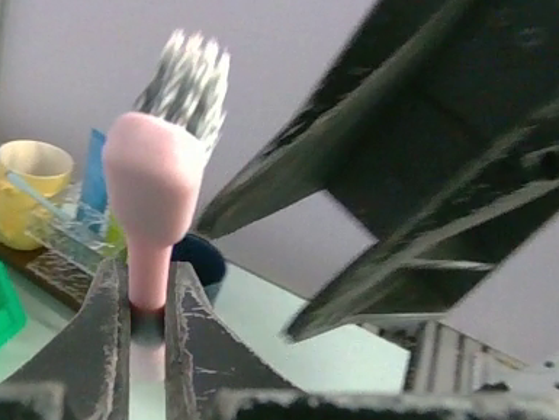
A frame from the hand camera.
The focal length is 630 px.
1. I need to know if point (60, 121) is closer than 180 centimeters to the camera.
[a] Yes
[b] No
a
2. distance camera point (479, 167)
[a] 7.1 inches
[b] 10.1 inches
a
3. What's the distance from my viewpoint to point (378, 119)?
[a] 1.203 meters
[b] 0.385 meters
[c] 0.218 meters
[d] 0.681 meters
c
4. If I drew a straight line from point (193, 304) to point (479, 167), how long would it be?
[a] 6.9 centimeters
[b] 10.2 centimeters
b
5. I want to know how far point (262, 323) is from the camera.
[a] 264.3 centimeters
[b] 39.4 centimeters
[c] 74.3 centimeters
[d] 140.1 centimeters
c
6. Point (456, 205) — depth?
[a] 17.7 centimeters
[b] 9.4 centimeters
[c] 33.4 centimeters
a
